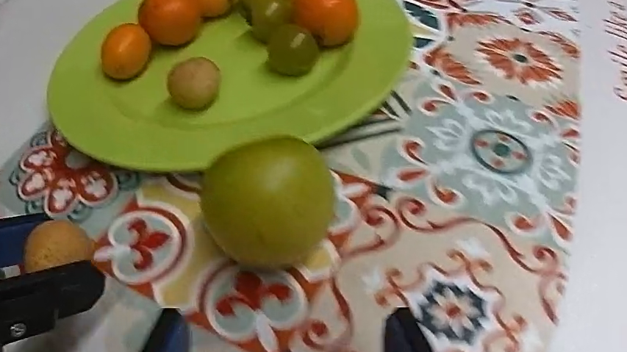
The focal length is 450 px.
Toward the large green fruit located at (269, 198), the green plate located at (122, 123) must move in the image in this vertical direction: down.
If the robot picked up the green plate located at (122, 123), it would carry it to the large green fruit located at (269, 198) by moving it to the right in the frame.
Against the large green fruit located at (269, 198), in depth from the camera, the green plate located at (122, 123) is farther.
